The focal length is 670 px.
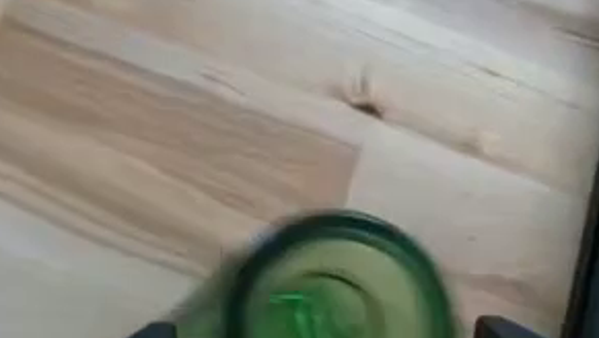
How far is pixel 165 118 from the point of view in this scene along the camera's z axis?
235mm

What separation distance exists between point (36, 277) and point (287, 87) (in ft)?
0.360

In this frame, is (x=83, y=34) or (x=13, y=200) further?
(x=83, y=34)

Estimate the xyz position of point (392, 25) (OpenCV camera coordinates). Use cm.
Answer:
(3.5, -5.4, 26.3)

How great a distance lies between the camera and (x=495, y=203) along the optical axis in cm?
25.0

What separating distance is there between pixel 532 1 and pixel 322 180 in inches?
4.64

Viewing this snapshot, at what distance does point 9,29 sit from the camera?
233 mm

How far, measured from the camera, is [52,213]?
217 millimetres

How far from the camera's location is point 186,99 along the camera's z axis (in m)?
0.238

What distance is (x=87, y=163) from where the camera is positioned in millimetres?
224

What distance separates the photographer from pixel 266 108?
24.3cm

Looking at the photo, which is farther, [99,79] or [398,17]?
[398,17]

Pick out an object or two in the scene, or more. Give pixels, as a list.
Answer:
- green vase (338, 336)

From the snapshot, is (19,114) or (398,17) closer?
(19,114)

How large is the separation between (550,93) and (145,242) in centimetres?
16.6

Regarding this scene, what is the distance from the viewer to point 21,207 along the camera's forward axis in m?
0.216

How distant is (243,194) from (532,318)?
0.112 metres

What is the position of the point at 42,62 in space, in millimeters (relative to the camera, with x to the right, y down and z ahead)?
(-90, -37, 232)
